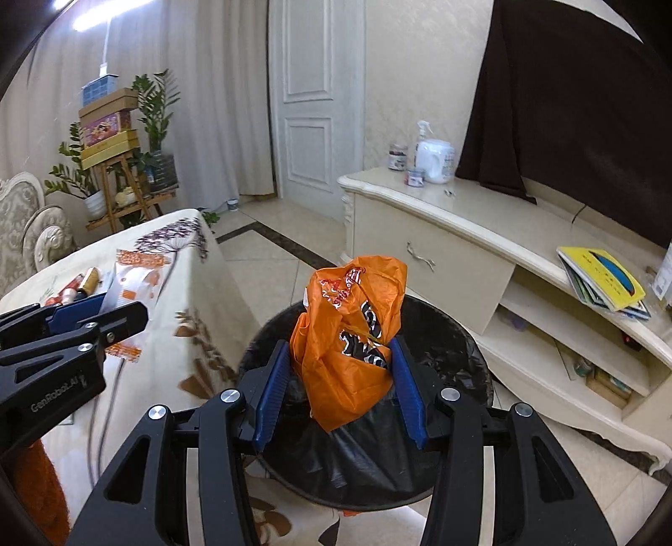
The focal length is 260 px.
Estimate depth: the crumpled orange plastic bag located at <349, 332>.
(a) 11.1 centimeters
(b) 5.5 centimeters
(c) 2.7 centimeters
a
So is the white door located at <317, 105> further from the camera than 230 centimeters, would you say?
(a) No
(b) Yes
a
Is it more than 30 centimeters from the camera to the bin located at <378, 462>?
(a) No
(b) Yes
a
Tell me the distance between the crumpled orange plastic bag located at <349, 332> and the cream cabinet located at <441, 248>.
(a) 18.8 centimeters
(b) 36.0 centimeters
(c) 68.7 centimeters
c
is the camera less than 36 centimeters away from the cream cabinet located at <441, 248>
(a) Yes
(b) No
b
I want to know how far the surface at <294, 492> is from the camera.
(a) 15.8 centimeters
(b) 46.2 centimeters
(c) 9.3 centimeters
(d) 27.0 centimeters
a
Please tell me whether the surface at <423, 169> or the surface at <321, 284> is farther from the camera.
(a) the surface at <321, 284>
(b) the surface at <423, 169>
b
